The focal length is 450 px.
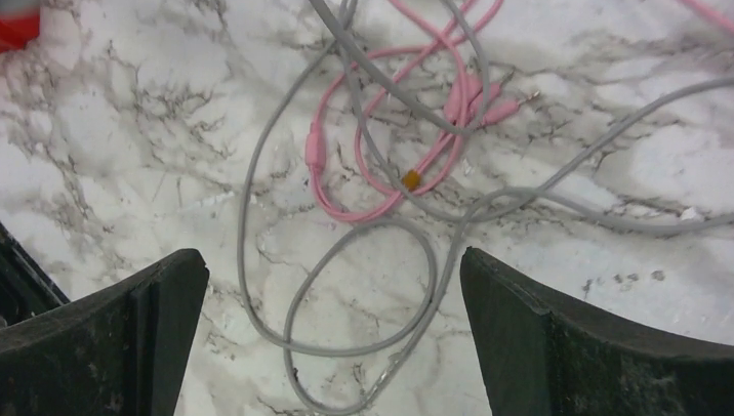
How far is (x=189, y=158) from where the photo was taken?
14.45 inches

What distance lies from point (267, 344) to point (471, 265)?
0.23 m

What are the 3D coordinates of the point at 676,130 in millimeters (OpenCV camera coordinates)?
(174, -44, 255)

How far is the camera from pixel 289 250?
0.32 metres

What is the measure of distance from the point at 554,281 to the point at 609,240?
0.126 ft

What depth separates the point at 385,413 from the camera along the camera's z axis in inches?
11.26

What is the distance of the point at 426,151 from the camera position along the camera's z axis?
11.84 inches

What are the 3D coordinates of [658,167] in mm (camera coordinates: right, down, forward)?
(164, -23, 256)

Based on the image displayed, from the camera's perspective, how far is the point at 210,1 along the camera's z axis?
1.257ft

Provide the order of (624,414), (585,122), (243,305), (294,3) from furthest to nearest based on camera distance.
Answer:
(294,3), (243,305), (585,122), (624,414)

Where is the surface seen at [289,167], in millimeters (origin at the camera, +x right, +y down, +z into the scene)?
(-59, -31, 334)

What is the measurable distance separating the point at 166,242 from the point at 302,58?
187 millimetres

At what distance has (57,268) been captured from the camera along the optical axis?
0.40 m

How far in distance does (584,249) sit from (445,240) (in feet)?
0.26

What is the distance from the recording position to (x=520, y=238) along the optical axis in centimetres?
27.4

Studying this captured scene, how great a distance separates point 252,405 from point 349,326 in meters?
0.10

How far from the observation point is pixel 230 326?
33.2 centimetres

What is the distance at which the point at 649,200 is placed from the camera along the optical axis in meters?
0.26

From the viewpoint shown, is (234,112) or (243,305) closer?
(243,305)

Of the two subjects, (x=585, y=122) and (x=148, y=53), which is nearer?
(x=585, y=122)

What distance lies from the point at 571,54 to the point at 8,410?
30.7 centimetres

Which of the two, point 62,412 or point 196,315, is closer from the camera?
point 62,412

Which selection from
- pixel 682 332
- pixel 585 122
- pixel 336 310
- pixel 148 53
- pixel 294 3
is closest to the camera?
pixel 682 332
